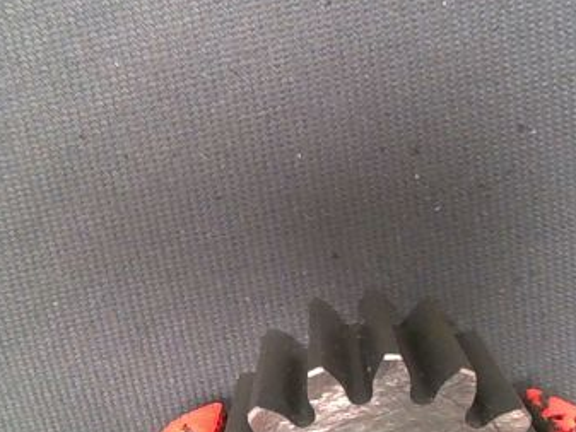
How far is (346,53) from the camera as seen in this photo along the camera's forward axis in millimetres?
92

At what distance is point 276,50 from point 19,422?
0.230 ft

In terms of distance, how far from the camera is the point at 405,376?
0.236 ft

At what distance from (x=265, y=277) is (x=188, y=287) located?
1.2 centimetres

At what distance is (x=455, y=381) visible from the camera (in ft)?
0.236

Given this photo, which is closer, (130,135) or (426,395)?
(426,395)

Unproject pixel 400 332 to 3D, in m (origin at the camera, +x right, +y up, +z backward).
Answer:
(0.016, -0.016, -0.091)

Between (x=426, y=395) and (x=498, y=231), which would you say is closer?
(x=426, y=395)

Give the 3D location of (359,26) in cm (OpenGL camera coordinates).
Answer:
(1.0, 2.6, -9.2)

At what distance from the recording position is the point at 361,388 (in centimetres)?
7.6

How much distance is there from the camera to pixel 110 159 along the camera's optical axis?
0.095 meters

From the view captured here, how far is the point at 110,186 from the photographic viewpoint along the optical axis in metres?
0.096

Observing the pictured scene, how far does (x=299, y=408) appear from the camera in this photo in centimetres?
7.7

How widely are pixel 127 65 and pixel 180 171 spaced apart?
0.053 feet

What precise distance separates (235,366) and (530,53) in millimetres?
64

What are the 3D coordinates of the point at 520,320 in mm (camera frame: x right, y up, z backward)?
(37, -16, -101)

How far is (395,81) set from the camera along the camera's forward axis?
93 mm

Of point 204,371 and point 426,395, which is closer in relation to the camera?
point 426,395

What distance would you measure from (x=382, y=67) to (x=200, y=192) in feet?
0.103

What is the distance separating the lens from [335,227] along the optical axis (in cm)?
9.8

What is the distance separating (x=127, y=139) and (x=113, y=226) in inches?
0.51
